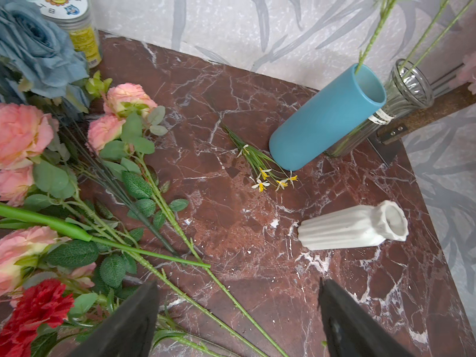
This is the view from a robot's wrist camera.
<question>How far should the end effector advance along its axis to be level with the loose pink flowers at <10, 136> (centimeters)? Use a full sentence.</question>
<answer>In the gripper's forward direction, the gap from the tips to the loose pink flowers at <10, 136> measures 13.3 centimeters.</answer>
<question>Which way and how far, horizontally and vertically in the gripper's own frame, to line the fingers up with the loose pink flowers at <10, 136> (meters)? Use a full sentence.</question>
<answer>In the gripper's frame, pointing the fingers straight at the loose pink flowers at <10, 136> calls for a shift of 0.228 meters left and 0.033 meters up.</answer>
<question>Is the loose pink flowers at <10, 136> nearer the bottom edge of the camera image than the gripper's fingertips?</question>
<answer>No.</answer>
